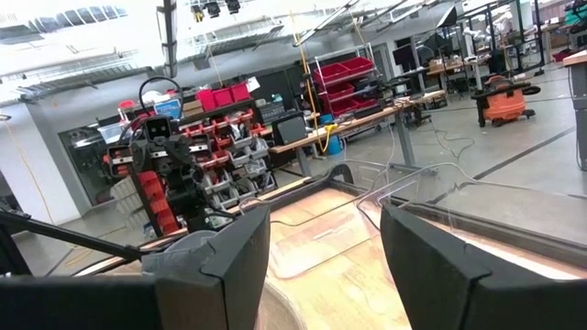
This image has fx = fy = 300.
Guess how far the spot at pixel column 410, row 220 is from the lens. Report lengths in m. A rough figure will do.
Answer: 0.1 m
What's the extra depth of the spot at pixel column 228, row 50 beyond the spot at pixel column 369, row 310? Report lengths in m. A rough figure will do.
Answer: 4.7 m
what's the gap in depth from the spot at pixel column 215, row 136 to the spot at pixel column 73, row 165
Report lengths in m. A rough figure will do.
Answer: 2.5 m
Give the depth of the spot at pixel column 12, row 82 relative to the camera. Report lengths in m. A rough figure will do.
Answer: 4.2 m
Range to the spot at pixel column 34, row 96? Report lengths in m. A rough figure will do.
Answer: 4.6 m
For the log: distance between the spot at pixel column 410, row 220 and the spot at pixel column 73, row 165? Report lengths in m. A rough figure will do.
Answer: 6.0 m
